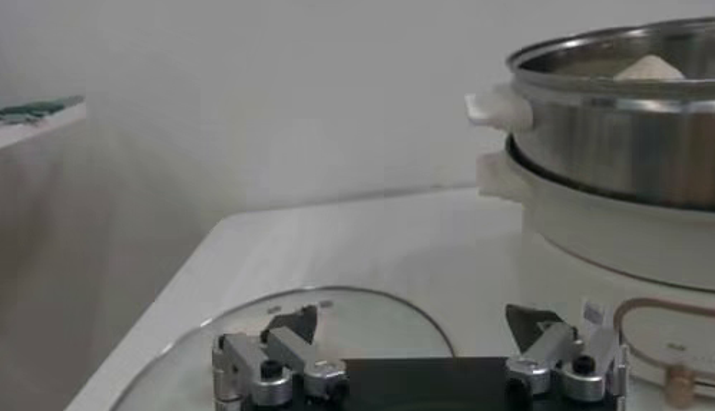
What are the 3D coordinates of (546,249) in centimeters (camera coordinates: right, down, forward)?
(14.5, 3.4, 35.4)

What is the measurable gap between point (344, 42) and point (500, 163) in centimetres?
35.6

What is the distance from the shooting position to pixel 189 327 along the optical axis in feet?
1.625

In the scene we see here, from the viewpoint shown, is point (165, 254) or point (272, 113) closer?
point (272, 113)

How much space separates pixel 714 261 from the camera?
0.854 ft

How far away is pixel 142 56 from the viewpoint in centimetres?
68.9

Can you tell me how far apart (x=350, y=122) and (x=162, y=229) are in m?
0.365

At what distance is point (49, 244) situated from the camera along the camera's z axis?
0.829 m

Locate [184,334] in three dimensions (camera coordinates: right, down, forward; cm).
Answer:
(-17.4, 13.0, 48.7)

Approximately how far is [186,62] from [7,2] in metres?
0.254

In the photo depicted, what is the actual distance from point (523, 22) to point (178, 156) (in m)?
0.540

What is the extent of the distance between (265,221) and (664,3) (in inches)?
24.33

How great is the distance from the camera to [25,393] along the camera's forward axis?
974 mm

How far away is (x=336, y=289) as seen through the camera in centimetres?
50.2

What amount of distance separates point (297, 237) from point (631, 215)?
17.48 inches

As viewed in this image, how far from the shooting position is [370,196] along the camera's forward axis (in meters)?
0.737

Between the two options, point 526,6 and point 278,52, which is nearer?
point 526,6

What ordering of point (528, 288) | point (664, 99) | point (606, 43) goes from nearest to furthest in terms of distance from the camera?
point (664, 99) → point (528, 288) → point (606, 43)

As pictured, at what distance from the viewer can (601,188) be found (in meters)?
0.288

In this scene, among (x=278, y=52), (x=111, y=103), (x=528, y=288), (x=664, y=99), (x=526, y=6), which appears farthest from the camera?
(x=111, y=103)

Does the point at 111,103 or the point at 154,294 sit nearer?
the point at 111,103

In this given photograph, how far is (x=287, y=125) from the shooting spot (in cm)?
70.7

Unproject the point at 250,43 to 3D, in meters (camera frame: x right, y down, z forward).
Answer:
(-0.148, -0.225, 0.666)
